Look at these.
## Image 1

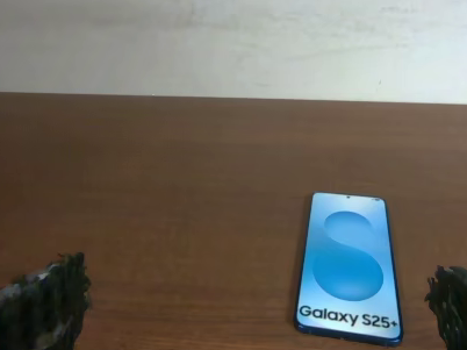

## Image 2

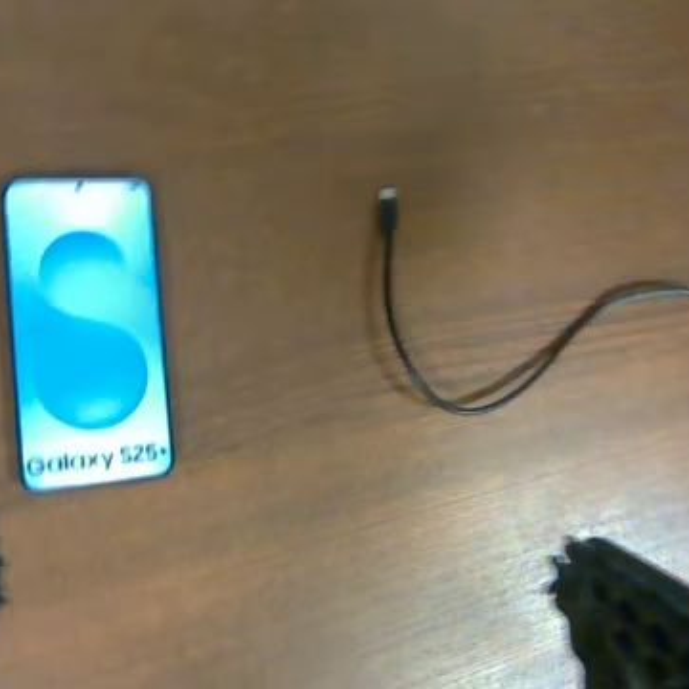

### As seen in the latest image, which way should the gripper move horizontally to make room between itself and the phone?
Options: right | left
right

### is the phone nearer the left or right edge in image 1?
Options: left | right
right

